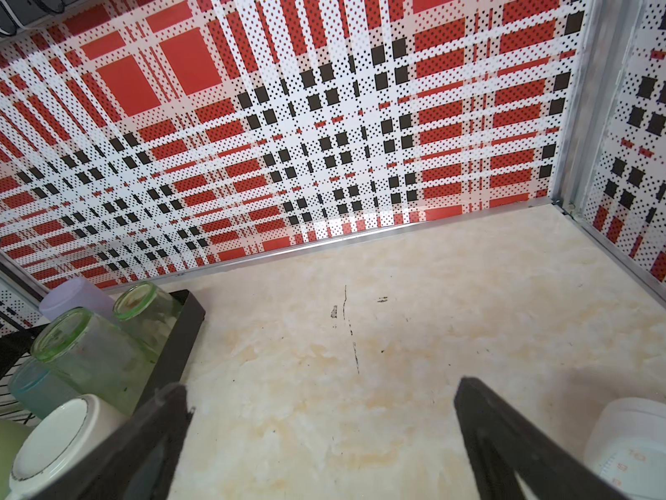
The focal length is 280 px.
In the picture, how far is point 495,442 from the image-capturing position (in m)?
0.080

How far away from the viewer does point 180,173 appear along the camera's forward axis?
53.5 centimetres

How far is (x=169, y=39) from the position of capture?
40.0 cm

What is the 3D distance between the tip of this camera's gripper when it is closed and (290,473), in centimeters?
27.1

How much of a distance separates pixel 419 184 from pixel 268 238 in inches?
13.48

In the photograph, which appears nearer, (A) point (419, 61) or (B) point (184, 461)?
(B) point (184, 461)

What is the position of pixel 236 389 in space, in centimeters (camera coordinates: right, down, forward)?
(-13.5, 18.1, 38.6)

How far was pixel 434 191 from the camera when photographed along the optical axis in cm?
55.1

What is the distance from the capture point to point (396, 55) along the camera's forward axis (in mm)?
420

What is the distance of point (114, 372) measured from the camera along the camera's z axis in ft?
1.069

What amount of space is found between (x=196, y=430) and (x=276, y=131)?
443 mm

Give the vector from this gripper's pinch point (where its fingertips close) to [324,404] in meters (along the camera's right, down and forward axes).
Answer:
(-0.007, 0.127, 0.248)

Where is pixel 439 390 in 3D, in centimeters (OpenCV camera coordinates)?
(12.1, 14.9, 32.7)

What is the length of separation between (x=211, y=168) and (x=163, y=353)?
32.3 cm

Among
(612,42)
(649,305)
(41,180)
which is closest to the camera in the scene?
(649,305)

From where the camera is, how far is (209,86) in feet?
1.450

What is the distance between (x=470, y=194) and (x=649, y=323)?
294mm

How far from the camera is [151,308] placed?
1.291 ft

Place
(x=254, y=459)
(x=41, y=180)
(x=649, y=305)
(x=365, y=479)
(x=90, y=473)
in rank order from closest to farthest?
(x=90, y=473) → (x=365, y=479) → (x=254, y=459) → (x=649, y=305) → (x=41, y=180)

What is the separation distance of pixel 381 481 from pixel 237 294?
0.366m

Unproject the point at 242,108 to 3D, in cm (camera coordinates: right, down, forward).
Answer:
(-15.5, -22.5, 46.5)

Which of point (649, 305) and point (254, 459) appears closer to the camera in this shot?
point (254, 459)

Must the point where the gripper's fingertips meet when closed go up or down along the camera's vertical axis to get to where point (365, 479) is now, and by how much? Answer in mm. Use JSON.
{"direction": "down", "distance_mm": 163}

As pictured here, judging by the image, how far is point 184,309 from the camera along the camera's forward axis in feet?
1.398

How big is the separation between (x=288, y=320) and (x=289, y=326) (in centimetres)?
1.5

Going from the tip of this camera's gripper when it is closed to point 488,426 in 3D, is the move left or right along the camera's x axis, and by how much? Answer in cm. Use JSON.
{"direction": "right", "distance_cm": 4.8}
